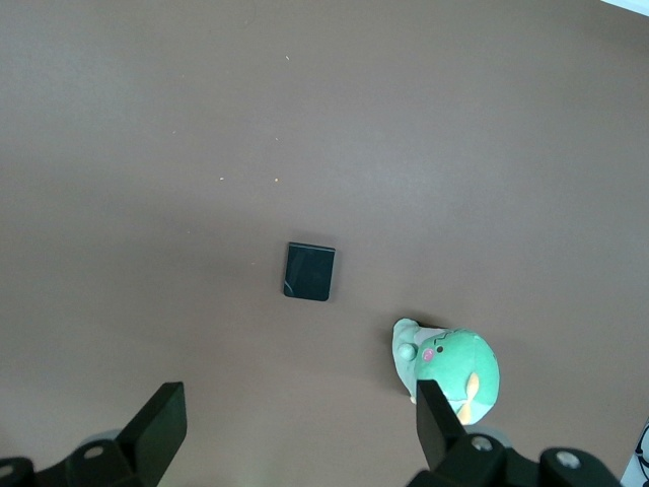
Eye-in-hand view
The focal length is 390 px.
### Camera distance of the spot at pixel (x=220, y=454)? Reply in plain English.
Looks like 659 millimetres.

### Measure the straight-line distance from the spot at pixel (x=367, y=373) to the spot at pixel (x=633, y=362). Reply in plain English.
They're about 437 millimetres apart.

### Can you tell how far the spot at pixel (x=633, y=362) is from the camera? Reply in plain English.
About 639 millimetres from the camera.

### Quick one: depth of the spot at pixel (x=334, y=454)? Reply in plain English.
659 millimetres or so.

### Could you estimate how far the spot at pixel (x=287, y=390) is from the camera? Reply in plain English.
Roughly 644 millimetres.

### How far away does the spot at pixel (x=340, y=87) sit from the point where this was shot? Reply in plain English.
585 millimetres or so.

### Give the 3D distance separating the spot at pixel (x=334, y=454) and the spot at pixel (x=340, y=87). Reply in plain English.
roughly 593 millimetres

